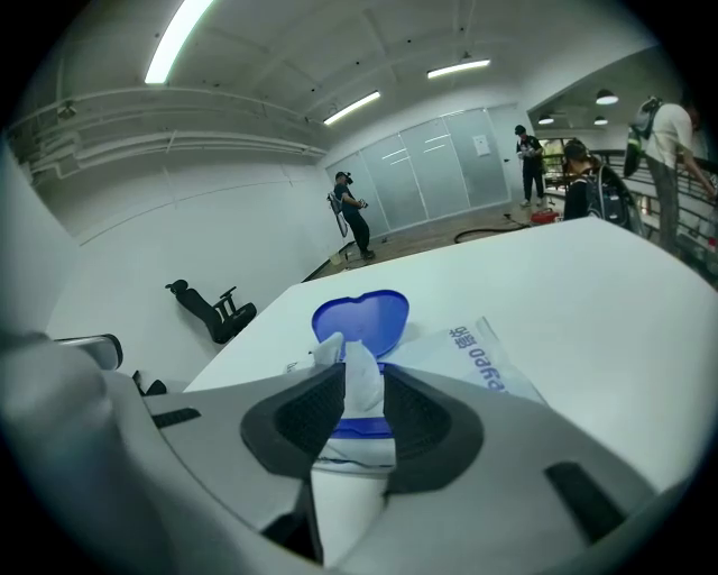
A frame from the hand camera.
Work out which of the blue lid at (361, 319) and point (229, 317) is closer to the camera.
Answer:
the blue lid at (361, 319)
If I drew a straight line from point (302, 327) to point (245, 253), how long would it be, in feet? Roughly is fine.
Answer:
9 ft
Who's closer to the camera, point (240, 262) or point (269, 182)?
Answer:
point (240, 262)
Camera distance of point (245, 253), in feet? Roughly is fine.
Answer:
7 ft
From the camera, how far is point (319, 240), in feet? Roughly is fine.
Answer:
12 ft
Work out how far the blue lid at (361, 319) is from point (240, 262). (in feet) Roughly is fine.
Answer:
9 ft
